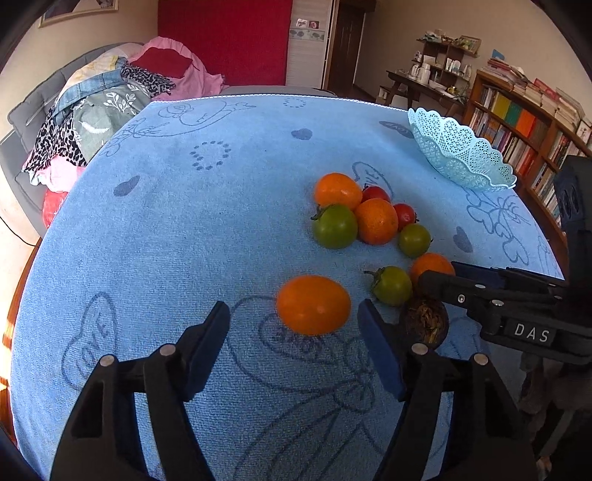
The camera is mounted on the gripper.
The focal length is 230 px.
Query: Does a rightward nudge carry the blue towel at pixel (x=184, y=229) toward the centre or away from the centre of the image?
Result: toward the centre
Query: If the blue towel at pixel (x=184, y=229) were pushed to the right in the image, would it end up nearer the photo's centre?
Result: yes
